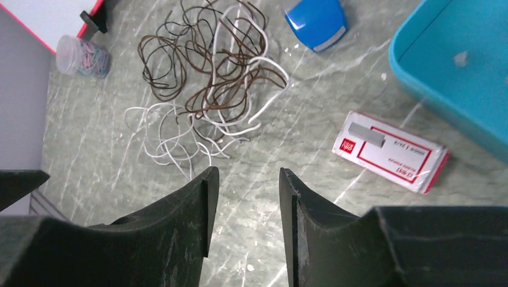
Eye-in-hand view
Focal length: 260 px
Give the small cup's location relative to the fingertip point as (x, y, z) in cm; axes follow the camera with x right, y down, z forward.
-26.6, -15.1, 24.5
